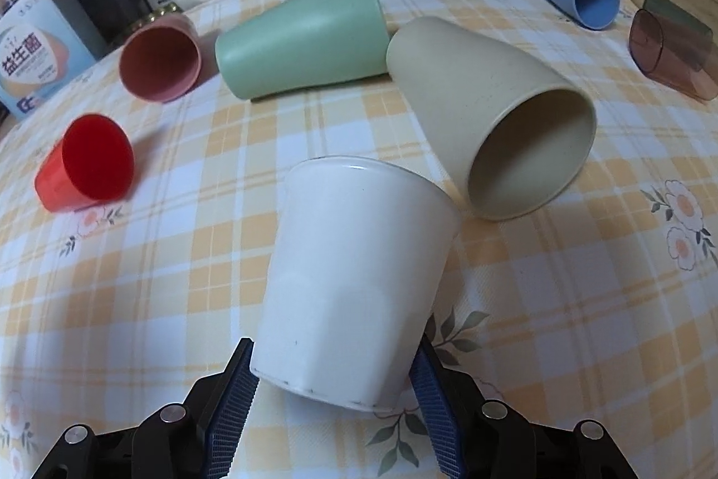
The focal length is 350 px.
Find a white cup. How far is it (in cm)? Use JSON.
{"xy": [366, 231], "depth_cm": 9.0}
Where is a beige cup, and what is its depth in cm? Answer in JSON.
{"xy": [508, 128], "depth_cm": 14.8}
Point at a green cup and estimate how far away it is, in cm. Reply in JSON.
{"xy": [329, 35], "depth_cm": 16.5}
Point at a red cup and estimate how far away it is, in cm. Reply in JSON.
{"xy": [87, 168], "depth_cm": 18.6}
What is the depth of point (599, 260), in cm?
12.8
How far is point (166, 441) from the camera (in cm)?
6.3
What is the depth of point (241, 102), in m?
0.224
